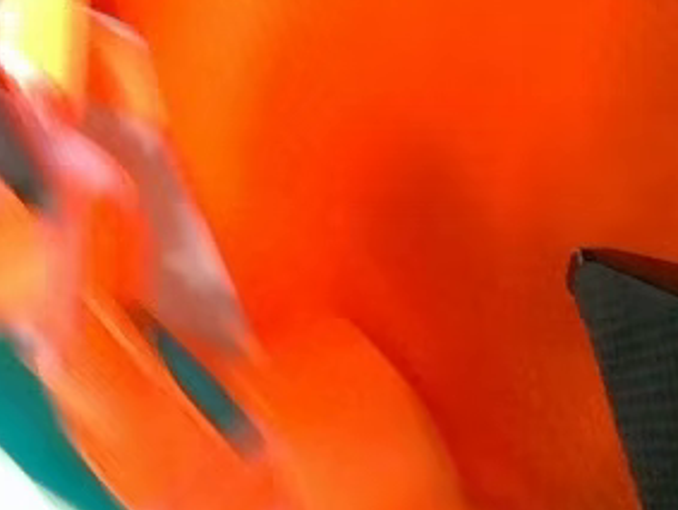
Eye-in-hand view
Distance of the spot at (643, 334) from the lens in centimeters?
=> 9.9
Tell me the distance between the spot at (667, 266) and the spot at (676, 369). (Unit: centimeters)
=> 1.5
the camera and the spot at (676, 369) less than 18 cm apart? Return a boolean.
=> True
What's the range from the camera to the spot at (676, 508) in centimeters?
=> 9.3
